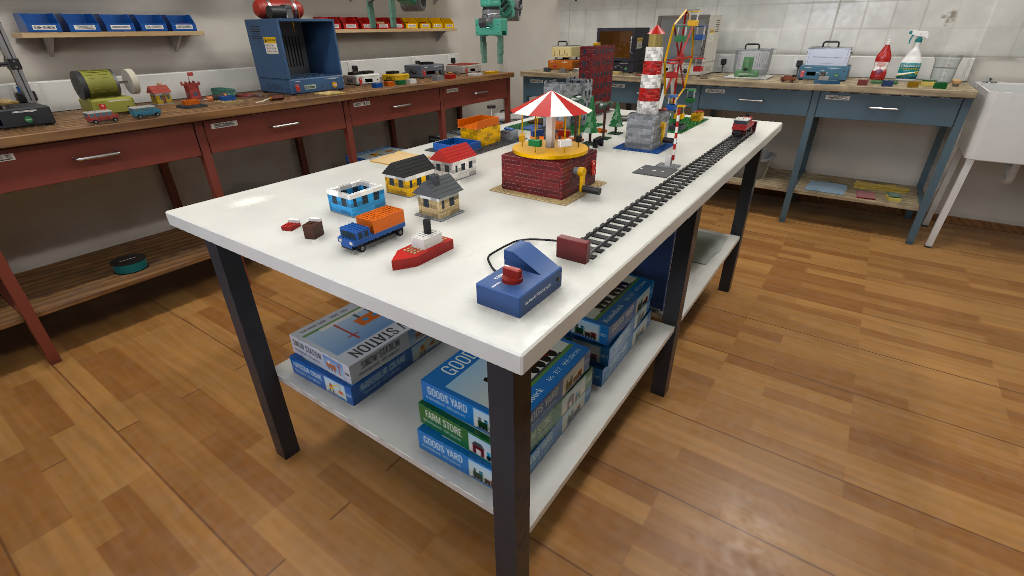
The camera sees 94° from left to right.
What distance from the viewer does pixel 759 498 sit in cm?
134.5

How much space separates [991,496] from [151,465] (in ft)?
8.031

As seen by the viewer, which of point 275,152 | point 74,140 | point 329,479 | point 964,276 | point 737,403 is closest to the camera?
point 329,479

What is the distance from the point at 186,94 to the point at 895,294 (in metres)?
3.657

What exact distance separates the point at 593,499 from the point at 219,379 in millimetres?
1448

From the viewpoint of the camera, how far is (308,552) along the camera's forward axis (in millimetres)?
1220

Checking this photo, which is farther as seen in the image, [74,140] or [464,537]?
[74,140]

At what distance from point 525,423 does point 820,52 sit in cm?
326.7

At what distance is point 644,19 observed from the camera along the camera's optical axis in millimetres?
3737

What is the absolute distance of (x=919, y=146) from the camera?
311.4 centimetres

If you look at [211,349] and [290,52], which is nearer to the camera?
[211,349]

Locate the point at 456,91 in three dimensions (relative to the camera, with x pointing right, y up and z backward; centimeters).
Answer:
(-39.0, 138.2, -337.9)

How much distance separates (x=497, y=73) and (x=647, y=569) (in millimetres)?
3467

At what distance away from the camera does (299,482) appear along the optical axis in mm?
1409

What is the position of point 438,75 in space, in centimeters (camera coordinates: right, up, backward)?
(-49.8, 143.9, -325.3)

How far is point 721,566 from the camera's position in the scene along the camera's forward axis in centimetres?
117.7

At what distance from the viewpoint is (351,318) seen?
55.58 inches

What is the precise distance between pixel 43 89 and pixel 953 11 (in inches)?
184.80

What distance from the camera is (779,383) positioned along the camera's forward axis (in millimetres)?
1776

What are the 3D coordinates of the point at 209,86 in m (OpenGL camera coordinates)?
(-1.624, 1.082, -2.578)

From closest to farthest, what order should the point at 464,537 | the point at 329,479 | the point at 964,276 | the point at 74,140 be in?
the point at 464,537, the point at 329,479, the point at 74,140, the point at 964,276

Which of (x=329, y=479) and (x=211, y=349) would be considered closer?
(x=329, y=479)

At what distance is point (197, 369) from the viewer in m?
1.885
